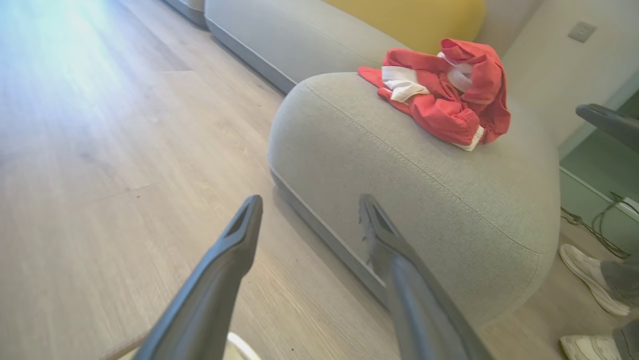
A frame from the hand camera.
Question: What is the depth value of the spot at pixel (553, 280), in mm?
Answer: 812

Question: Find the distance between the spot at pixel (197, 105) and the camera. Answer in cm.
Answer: 90.4

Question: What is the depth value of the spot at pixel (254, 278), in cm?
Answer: 51.2

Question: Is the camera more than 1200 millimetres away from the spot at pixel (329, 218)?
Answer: no

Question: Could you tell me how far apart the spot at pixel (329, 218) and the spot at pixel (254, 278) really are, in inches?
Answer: 8.0

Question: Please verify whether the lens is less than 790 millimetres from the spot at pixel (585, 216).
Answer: no

